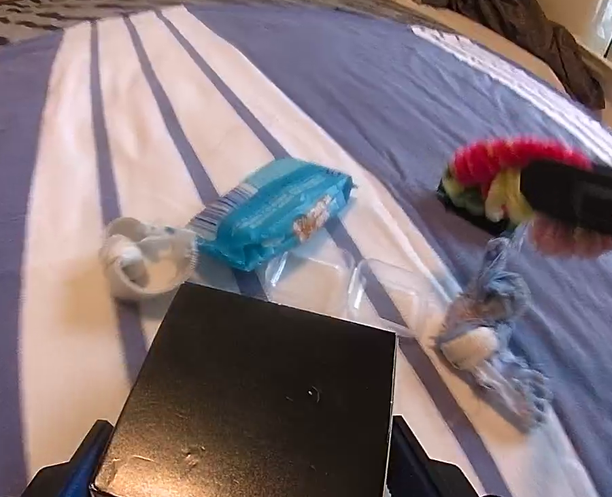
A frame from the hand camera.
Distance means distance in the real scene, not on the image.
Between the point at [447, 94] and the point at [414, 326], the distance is 0.37 m.
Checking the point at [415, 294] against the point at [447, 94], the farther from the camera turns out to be the point at [447, 94].
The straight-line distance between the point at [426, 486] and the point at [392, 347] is 0.05 m.
